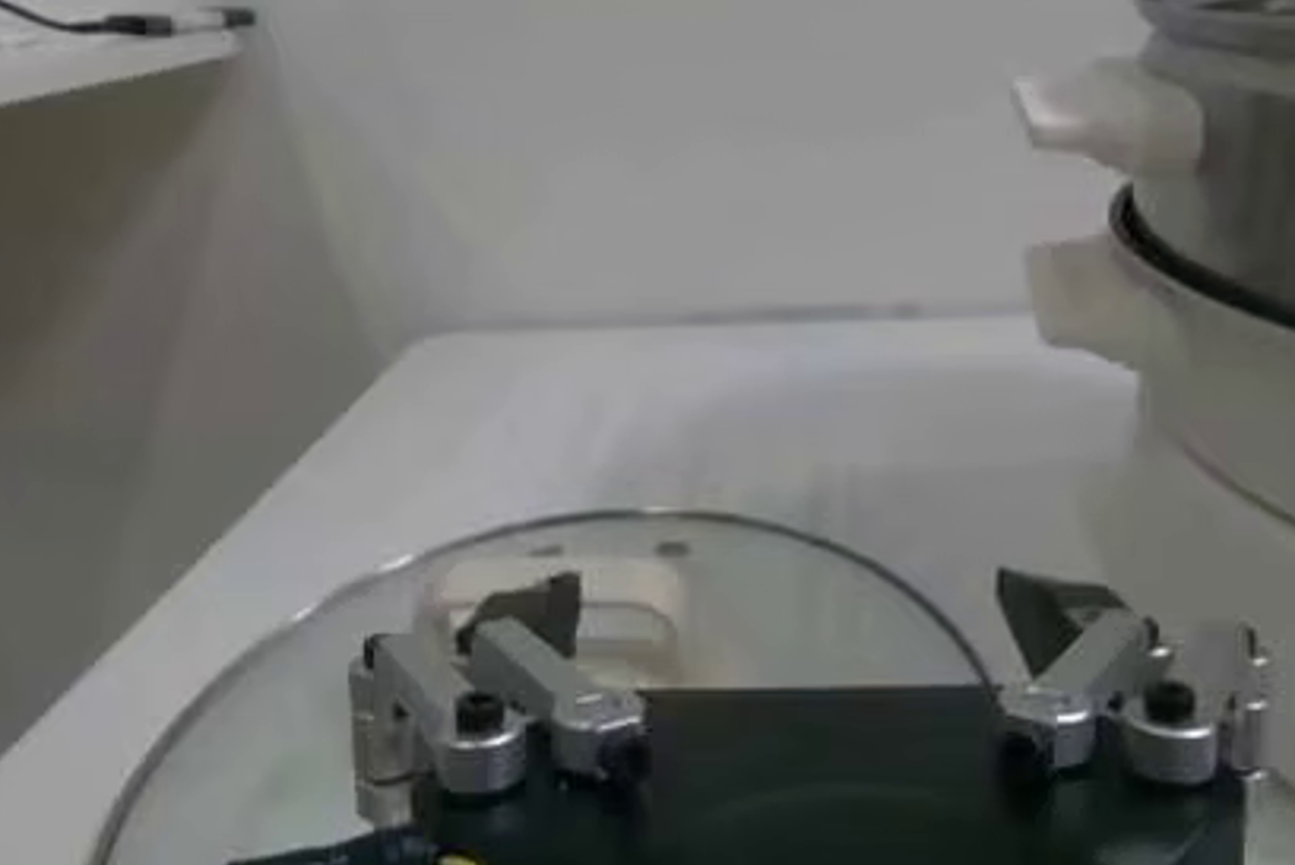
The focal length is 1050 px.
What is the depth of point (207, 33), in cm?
64.8
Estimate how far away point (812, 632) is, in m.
0.40
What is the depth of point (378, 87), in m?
0.70
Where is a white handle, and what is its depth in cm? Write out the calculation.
Location: (1112, 115)
Edges: (1021, 117), (1201, 117)
Span in pixels = 1201 - 1021 = 180 px
Actual span ≈ 4.8 cm
Distance = focal length × actual span / span in pixels = 1050 × 4.8 / 180 = 28.0 cm
